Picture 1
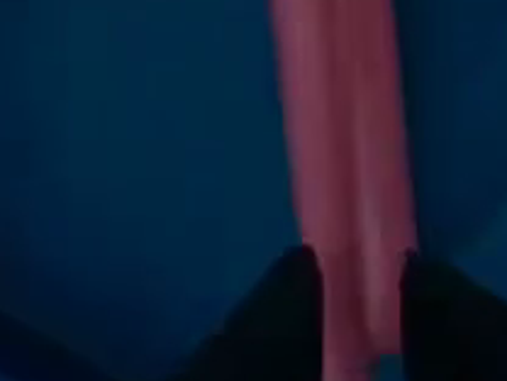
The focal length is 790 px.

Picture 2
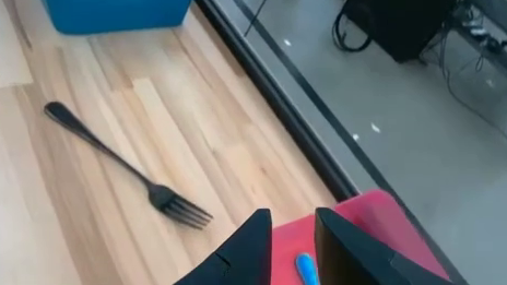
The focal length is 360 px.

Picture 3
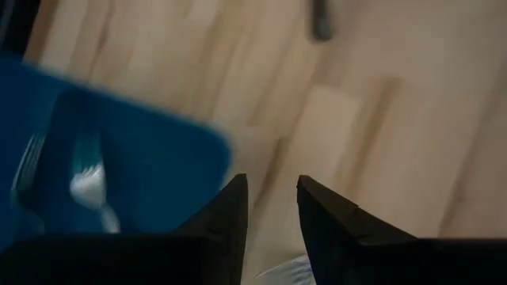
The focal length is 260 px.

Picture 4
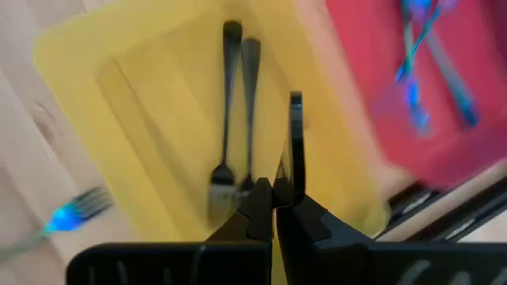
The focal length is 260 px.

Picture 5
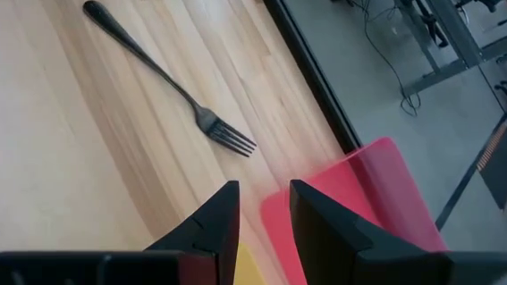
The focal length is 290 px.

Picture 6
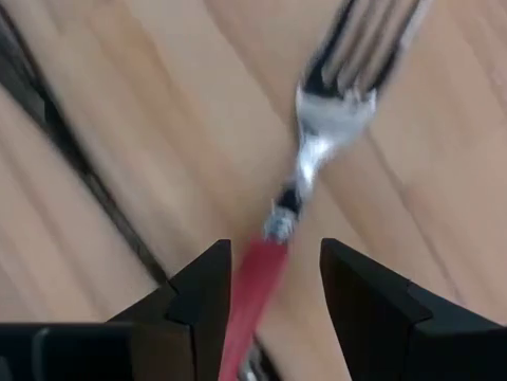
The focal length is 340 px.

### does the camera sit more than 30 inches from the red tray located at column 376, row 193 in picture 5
nope

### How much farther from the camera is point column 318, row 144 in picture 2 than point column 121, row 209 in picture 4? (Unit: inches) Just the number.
7.6

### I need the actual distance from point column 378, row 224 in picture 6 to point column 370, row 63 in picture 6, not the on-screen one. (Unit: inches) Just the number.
2.2

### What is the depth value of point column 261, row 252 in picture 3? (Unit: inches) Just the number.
8.5

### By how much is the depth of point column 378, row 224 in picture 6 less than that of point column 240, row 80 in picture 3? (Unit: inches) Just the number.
3.7

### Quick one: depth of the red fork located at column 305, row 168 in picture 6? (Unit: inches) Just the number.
4.8

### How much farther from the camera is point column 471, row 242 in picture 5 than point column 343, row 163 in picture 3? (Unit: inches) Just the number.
81.3

